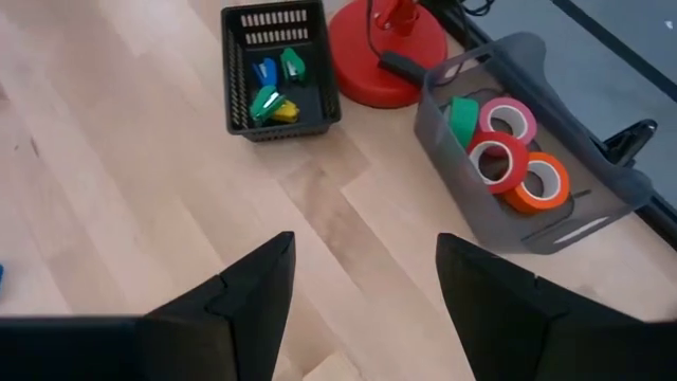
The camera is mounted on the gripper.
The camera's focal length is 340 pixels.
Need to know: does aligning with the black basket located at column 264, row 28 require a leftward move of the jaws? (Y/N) Y.
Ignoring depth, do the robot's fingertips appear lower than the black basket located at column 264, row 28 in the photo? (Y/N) Y.
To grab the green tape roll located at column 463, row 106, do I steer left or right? From what I can see, right.
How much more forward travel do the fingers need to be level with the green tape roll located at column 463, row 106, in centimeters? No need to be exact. I'd say 25 cm.
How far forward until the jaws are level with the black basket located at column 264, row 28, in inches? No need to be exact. 14 in along the approach axis.
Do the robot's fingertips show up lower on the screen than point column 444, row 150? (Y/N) Y.
